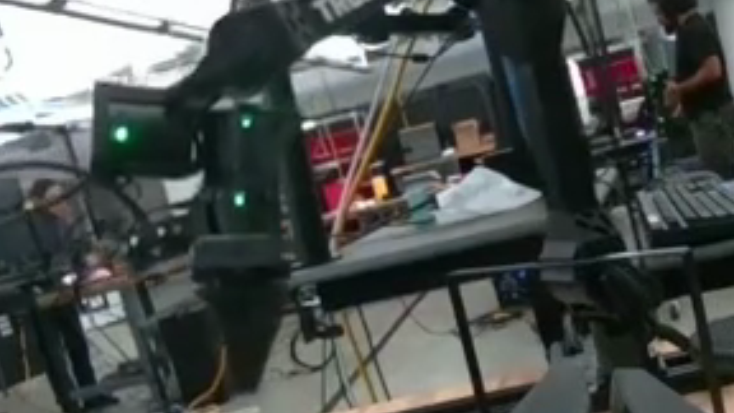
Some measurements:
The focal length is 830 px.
Query: Measure the straight-line distance from the surface at (133, 115) to the surface at (531, 238). (in metres)
Result: 0.661 m or so.
Query: What's the distance from my viewpoint to the surface at (686, 225)? (in metres)
Result: Looks like 1.057 m.
Query: Camera-to-surface at (531, 238) range? (in metres)
Result: Its depth is about 1.133 m.
Query: How far is the surface at (633, 391) to the surface at (235, 36)? (in metres)
Result: The distance is about 0.575 m.
Query: Depth to the surface at (266, 47), please. (in metres)
Result: 0.636 m, roughly.
